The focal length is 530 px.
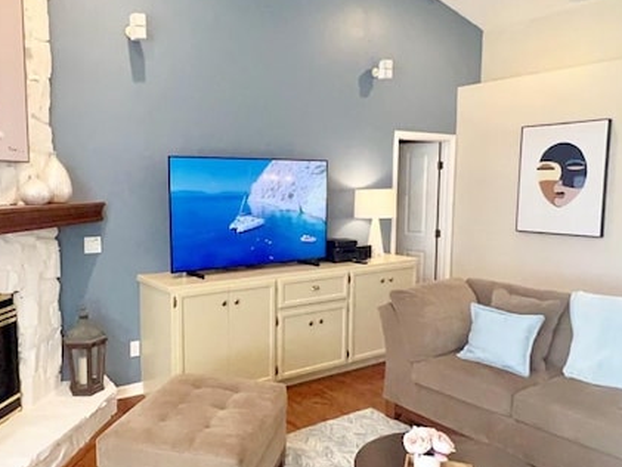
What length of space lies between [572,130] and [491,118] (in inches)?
31.0

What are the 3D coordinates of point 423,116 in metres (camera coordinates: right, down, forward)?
(1.05, -1.12, 5.22)

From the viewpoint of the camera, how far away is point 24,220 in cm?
246

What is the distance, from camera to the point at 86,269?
3285 mm

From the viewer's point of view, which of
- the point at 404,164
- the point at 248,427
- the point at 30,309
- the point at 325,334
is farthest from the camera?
the point at 404,164

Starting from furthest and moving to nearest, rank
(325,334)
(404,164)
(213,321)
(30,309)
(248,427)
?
(404,164) → (325,334) → (213,321) → (30,309) → (248,427)

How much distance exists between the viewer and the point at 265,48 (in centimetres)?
406

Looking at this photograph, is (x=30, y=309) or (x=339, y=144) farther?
(x=339, y=144)

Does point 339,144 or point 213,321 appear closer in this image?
point 213,321

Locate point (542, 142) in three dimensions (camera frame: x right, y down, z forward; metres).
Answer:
(1.99, -0.79, 4.87)

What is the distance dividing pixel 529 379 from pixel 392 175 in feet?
8.27

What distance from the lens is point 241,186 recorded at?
12.2ft

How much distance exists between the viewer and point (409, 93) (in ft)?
16.7

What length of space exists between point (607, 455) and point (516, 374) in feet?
1.90

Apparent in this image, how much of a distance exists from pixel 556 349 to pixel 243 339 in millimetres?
1850

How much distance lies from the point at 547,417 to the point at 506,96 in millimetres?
3399

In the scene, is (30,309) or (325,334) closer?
(30,309)

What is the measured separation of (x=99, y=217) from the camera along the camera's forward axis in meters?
3.13

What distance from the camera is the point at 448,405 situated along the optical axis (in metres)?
3.00

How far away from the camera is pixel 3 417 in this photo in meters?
2.61

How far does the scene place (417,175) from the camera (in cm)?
571

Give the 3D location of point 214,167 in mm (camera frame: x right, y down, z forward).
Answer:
(-661, -448, 3555)

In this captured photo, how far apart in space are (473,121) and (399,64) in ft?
3.31
